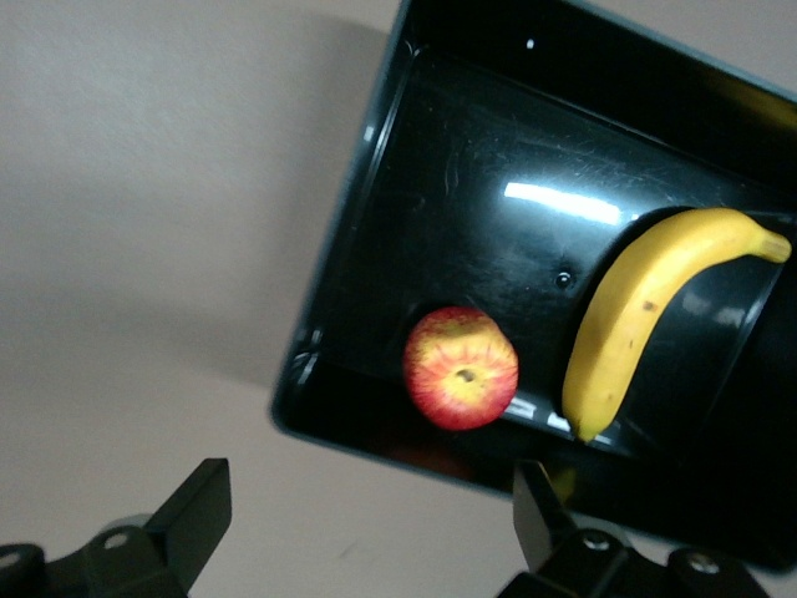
Measured from the camera, what are the coordinates of the yellow banana along x right, y down, z forward? Please use cm.
(18.2, -3.9, 30.3)
Tell me the coordinates of the apple in the camera's frame of reference, where the axes are x right, y down, z forward, in cm.
(3.3, 3.1, 27.0)
